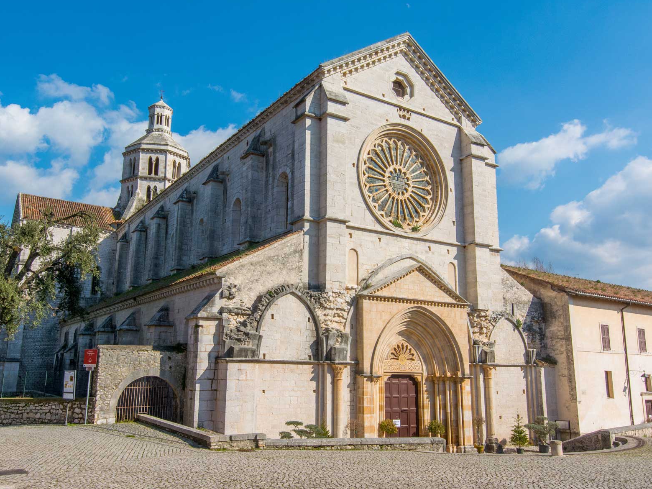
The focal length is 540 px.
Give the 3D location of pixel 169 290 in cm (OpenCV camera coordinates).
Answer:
(-643, 187, 2184)

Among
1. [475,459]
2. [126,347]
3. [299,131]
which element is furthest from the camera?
[299,131]

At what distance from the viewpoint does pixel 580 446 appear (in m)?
21.5

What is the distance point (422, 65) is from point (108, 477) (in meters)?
21.9

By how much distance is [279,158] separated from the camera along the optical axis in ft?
75.4

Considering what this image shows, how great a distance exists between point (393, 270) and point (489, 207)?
6614 millimetres

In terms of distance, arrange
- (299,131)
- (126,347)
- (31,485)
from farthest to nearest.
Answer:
(299,131), (126,347), (31,485)

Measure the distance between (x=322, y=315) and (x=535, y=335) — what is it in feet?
38.8

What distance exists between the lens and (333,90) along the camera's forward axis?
70.3 ft

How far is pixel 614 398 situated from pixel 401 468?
60.9ft

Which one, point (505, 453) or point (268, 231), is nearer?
point (505, 453)

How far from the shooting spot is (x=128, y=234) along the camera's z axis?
134 feet

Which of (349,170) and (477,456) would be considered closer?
(477,456)

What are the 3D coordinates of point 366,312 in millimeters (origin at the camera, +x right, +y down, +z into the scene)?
(1481, 2534, 20083)

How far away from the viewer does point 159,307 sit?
22900mm

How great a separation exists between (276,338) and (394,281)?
540cm

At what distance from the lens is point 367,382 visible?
19446 mm

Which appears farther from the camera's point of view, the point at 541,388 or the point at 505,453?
the point at 541,388

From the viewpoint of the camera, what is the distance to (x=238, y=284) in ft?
60.0

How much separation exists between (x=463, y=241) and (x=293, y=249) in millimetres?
9234

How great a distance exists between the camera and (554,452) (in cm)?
1613

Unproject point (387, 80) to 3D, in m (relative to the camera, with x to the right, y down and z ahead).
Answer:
(2.67, -7.21, 23.94)

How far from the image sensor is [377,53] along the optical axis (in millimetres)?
23540
